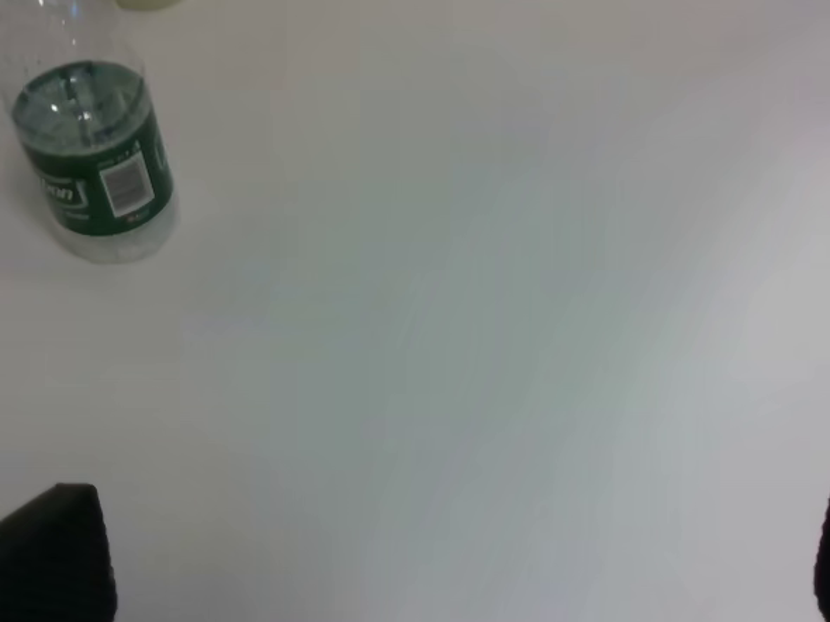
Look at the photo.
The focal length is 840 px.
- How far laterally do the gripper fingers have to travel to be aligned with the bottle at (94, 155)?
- 153 mm to the left
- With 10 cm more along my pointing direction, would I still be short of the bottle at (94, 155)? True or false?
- True
